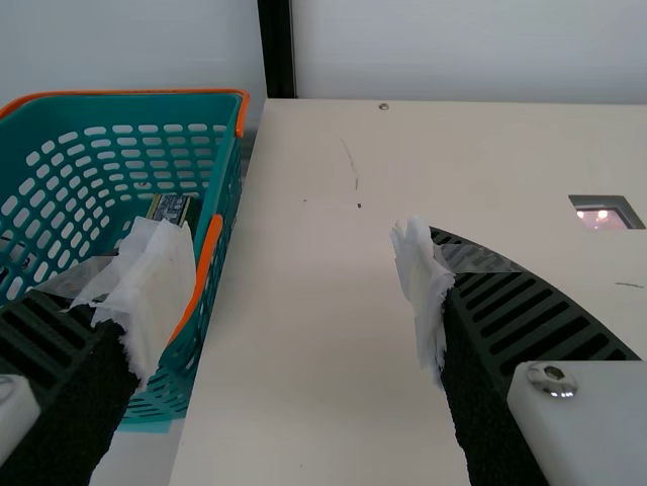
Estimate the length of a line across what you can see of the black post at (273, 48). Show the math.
True span ≈ 4.3 cm
Edges: (262, 49), (293, 48)
Apparent span = √((293 − 262)² + (49 − 48)²) = 31 px
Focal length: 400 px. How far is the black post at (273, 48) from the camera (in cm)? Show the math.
Distance = focal length × true span ÷ apparent span = 400 × 4.3 ÷ 31 = 55.5 cm
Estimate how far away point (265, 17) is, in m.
0.507
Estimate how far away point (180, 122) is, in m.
0.523
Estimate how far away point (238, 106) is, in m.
0.452
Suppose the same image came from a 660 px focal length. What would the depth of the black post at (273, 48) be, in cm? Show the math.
Distance = focal length × true span ÷ apparent span = 660 × 4.3 ÷ 31 = 91.5 cm
